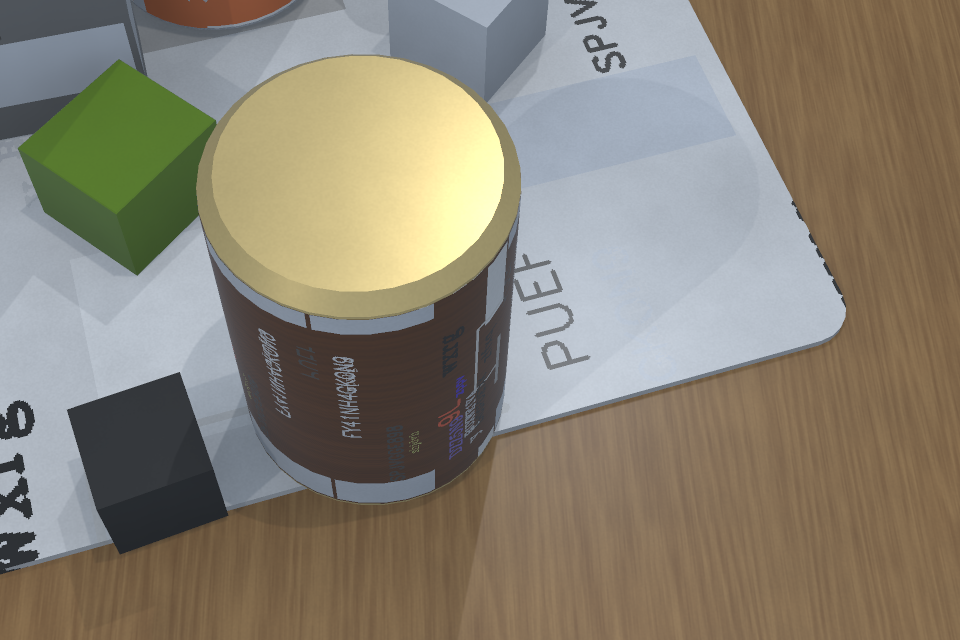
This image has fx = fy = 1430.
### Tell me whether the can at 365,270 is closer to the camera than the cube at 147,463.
yes

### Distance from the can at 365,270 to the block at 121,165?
13.8 cm

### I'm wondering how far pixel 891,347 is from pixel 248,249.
21.5 cm

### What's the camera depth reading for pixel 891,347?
43.2 cm

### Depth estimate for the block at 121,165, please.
41.5 cm

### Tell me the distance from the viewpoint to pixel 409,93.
33.3 cm

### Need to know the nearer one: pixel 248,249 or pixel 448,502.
pixel 248,249

